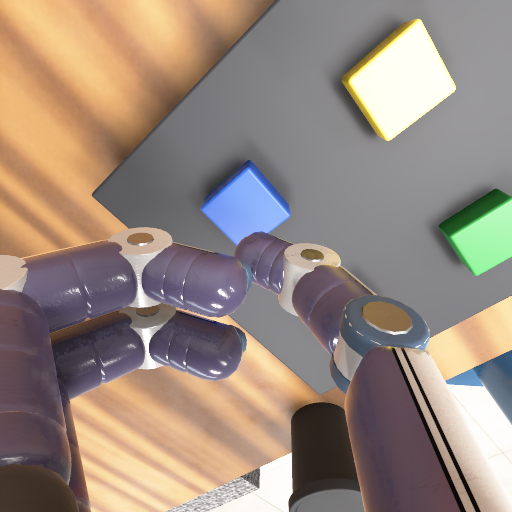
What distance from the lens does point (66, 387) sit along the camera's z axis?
83 millimetres

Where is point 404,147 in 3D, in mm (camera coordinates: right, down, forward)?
(83, -61, 191)

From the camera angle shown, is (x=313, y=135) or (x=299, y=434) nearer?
(x=313, y=135)

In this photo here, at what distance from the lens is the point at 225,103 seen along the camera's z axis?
0.18 metres

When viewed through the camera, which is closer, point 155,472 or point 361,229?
point 361,229

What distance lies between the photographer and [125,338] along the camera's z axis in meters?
0.09

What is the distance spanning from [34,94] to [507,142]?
286 millimetres

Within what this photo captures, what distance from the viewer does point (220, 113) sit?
184mm

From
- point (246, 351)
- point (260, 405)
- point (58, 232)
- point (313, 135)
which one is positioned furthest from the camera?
point (260, 405)

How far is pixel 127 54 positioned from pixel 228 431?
375 mm

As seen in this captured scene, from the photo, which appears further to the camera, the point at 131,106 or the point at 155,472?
the point at 155,472

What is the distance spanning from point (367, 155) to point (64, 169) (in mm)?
206

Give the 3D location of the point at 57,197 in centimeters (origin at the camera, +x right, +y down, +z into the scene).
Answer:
(-14.8, -4.4, 25.3)

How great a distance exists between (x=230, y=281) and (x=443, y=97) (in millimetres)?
151

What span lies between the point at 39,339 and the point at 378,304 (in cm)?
7.4

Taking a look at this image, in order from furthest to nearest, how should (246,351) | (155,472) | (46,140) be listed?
1. (155,472)
2. (246,351)
3. (46,140)

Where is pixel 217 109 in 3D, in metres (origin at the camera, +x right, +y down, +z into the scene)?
(-0.021, -0.079, 0.183)

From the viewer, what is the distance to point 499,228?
197 mm

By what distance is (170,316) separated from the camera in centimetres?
9.8

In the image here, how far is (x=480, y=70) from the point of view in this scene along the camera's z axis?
0.563ft

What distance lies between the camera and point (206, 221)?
0.21 m

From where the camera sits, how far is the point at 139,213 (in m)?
0.21

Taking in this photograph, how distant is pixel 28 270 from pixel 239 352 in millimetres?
55
